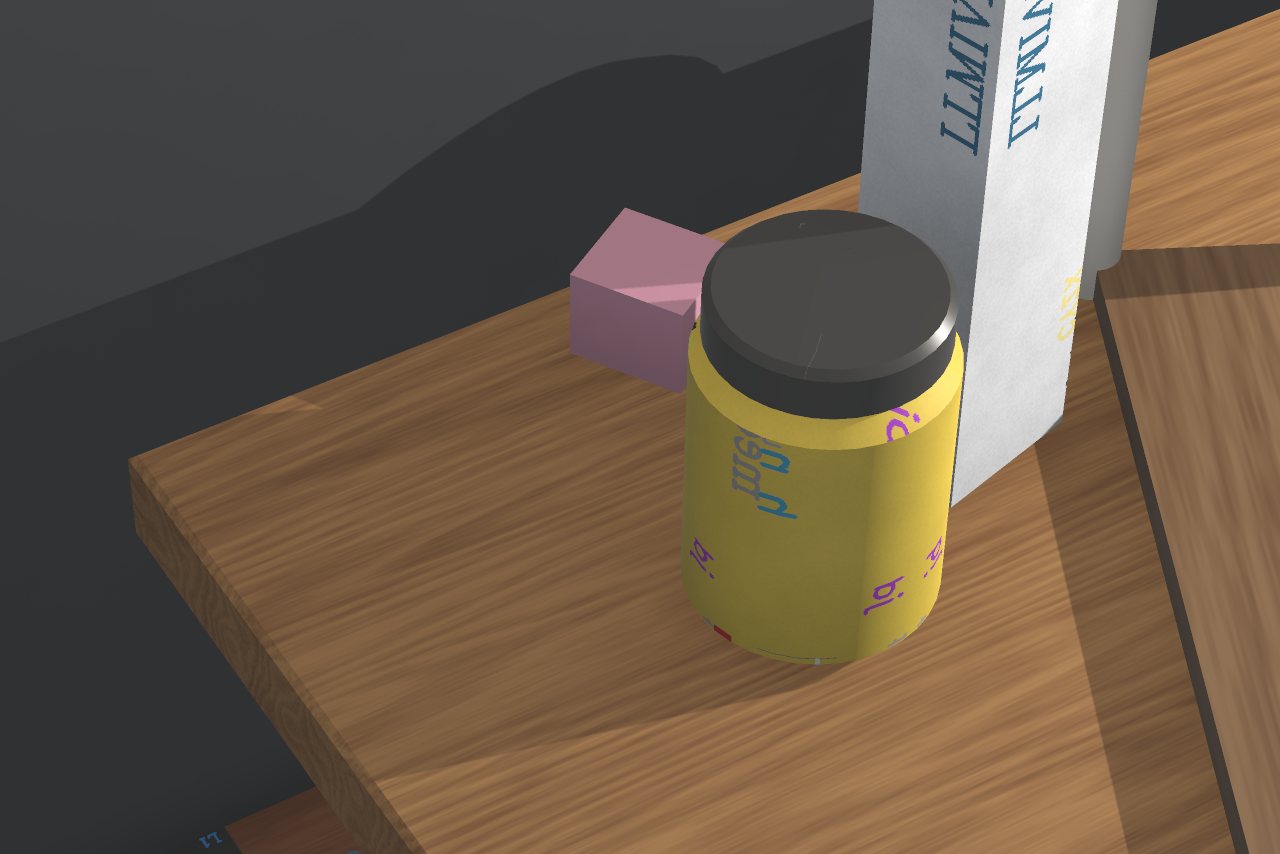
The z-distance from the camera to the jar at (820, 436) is eighty centimetres.
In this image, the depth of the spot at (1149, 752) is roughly eighty-four centimetres.
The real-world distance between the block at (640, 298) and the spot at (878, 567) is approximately eleven centimetres.
